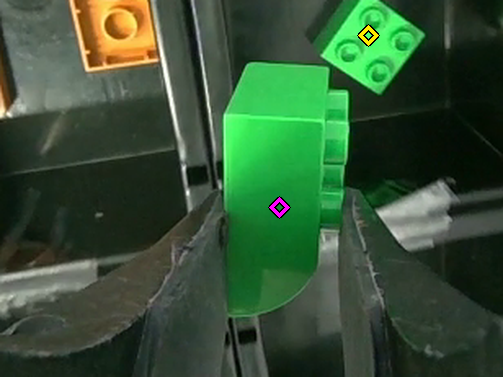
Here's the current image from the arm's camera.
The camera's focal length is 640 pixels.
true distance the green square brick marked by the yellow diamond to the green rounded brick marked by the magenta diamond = 0.138 m.
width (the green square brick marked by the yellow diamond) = 0.041 m.
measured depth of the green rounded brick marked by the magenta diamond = 0.136 m.
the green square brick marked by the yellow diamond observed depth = 0.259 m.
